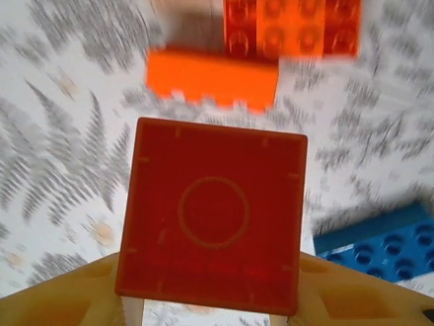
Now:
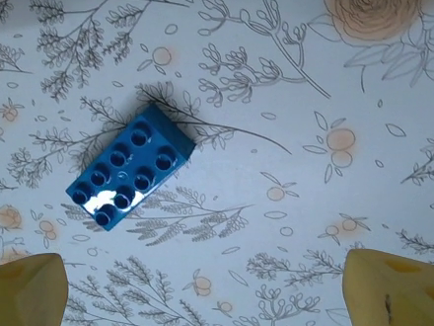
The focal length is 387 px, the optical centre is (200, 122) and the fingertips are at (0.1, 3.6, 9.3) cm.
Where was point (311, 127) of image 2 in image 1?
out of view
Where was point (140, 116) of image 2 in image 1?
[415, 214]
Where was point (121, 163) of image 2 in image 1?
[396, 254]
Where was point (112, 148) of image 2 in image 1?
[387, 237]
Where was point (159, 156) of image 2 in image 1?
out of view
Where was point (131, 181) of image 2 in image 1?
[390, 268]
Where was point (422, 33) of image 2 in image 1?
out of view
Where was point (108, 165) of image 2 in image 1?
[375, 249]
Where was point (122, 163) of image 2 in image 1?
[397, 254]
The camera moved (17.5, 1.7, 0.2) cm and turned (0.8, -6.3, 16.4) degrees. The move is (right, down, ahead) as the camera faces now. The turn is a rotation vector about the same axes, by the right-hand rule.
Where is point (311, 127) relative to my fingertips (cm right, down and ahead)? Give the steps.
In image 1: out of view, so can't triangulate
Estimated depth ≈ 18.3 cm
Right of the camera = (x − centre x) × depth / focal length = (311 − 200) × 18.3 / 387 = 5.2 cm
Down from the camera = (y − centre y) × depth / focal length = (127 − 122) × 18.3 / 387 = 0.2 cm
Offset = (right, down, depth) − fingertips = (5.2, 0.2, 18.3) − (0.1, 3.6, 9.3) = (5.1, -3.4, 9.0) cm
Between the fingers? no
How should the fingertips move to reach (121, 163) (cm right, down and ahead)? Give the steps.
In image 1: (396, 254)
Lens distortion: small
Corrected for the turn = (396, 254) rotated by (-0.8, 6.3, -16.4) degrees = (487, 198)
Parallax in x = 487 − 121 = 366 px
Pixels from centre = 487 − 200 = 287 px
Depth = (focal length × move right − pixels from centre × move ahead) / parallax = (387 × 17.5 − 287 × 0.2) / 366 = (6772.5 − 57.4) / 366 = 6715.1 / 366 = 18.3 cm
Right of the camera = (x − centre x) × depth / focal length = (121 − 200) × 18.3 / 387 = -3.7 cm
Down from the camera = (y − centre y) × depth / focal length = (163 − 122) × 18.3 / 387 = 1.9 cm
Offset = (right, down, depth) − fingertips = (-3.7, 1.9, 18.3) − (0.1, 3.6, 9.3) = (-3.8, -1.7, 9.0) cm
Between the fingers? no
